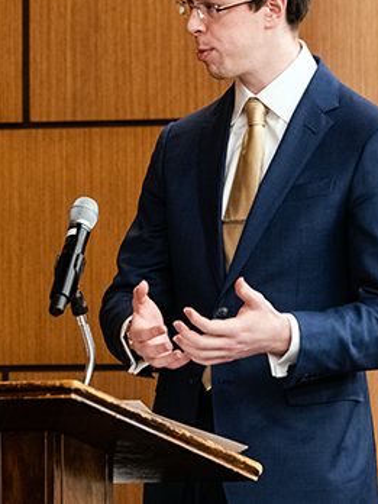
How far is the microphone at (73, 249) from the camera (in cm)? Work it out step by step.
Edge pixels: (88, 196), (73, 315)
Physical span parallel to the image plane ≈ 18.0 cm
Apparent span = sqrt((88 - 73)^2 + (315 - 196)^2) = 120 px
Focal length ≈ 4210 px
Depth = focal length * physical span / apparent span = 4210 * 18.0 / 120 = 631.5 cm
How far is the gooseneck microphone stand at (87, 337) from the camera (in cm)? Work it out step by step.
Edge pixels: (76, 290), (91, 383)
Physical span parallel to the image plane ≈ 14.1 cm
Apparent span = sqrt((91 - 76)^2 + (383 - 290)^2) = 94 px
Depth = focal length * physical span / apparent span = 4210 * 14.1 / 94 = 631.5 cm
